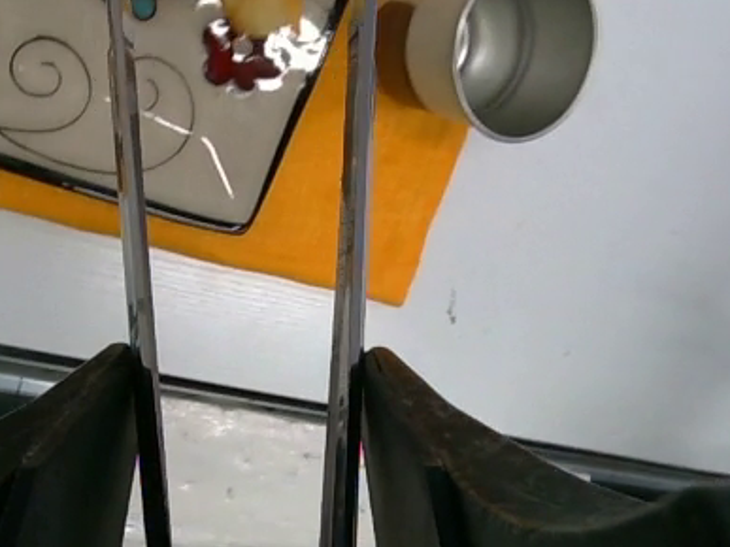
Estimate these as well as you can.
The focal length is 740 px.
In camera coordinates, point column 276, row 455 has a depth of 42.7 cm.
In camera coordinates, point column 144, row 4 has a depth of 29.9 cm.
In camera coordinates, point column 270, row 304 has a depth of 39.2 cm.
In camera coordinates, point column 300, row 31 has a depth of 33.1 cm.
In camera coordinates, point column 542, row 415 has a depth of 53.6 cm.
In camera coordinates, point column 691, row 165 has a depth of 52.3 cm.
